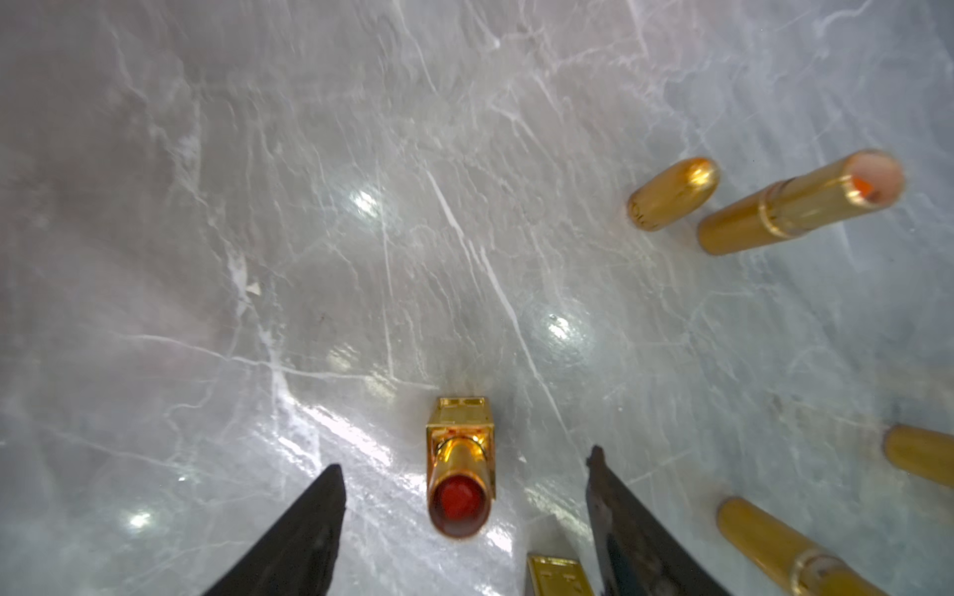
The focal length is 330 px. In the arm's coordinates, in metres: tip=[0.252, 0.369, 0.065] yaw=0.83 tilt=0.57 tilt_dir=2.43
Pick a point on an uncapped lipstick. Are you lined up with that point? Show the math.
Uncapped lipstick: at (459, 480)
Spot straight below the gripper: (468, 481)
Offset right in the picture ≈ -0.003 m
Offset up in the picture ≈ 0.003 m
Picture right, in the arm's axes = (cos(yaw), sin(yaw)) = (cos(0.83), sin(0.83)) = (0.675, 0.738)
Picture up, in the arm's axes = (-sin(yaw), cos(yaw)) = (-0.738, 0.675)
Move = offset right × picture right + offset up × picture up = -0.003 × (0.675, 0.738) + 0.003 × (-0.738, 0.675) = (-0.004, 0.000) m
New position = tip + move = (0.252, 0.369) + (-0.004, 0.000) = (0.248, 0.369) m
Length of the move = √((-0.004)² + 0.000²) = 0.004 m
Lined up (within 0.02 m)? 0.004 < 0.02, so yes
